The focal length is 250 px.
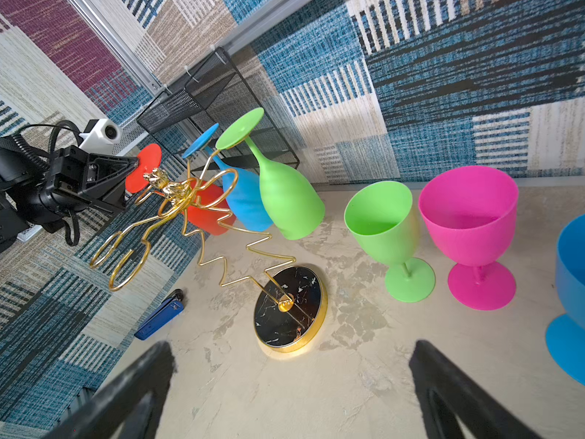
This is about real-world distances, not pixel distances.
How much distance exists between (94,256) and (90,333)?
204mm

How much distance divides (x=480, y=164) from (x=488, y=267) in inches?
7.84

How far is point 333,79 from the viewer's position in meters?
0.48

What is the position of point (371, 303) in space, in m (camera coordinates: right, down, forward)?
(0.130, 0.130, 0.410)

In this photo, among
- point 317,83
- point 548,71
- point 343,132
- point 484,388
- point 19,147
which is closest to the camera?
point 484,388

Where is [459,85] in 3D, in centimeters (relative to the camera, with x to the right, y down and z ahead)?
(25.9, -19.4, 38.1)

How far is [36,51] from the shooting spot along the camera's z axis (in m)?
0.59

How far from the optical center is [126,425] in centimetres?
7.7

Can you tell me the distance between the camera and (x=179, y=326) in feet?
2.09

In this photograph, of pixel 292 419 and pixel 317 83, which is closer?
pixel 292 419

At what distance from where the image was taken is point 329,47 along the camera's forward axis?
43.5 centimetres

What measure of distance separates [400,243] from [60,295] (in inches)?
33.12

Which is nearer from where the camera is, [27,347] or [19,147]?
[19,147]

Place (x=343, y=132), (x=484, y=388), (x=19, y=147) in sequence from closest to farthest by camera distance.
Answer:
(x=484, y=388)
(x=19, y=147)
(x=343, y=132)

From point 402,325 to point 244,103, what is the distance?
1.919ft

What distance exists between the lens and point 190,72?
1.925 ft

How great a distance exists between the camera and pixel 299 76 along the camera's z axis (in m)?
0.51

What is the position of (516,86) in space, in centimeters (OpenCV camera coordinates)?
(31.7, -17.7, 34.7)

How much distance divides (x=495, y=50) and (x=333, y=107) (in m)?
0.27

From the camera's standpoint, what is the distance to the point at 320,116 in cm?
55.8

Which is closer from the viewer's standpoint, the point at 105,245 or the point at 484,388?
the point at 484,388

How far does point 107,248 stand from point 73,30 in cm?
54.5

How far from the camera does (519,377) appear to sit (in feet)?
0.89
